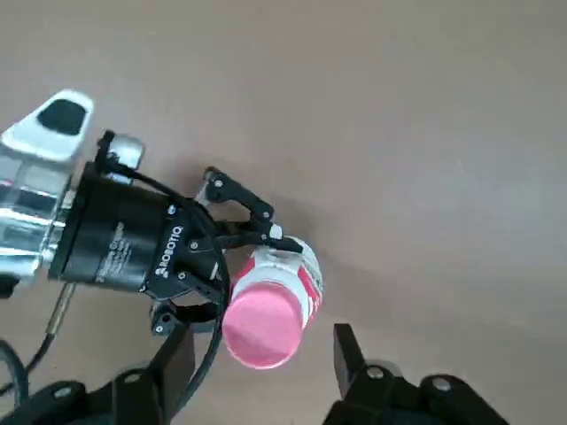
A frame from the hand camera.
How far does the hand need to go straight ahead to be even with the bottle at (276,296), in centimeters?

Looks like 2.3 centimeters.

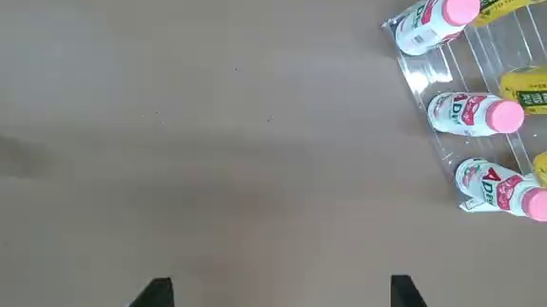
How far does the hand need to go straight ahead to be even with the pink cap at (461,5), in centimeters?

Looks like 28.7 centimeters.

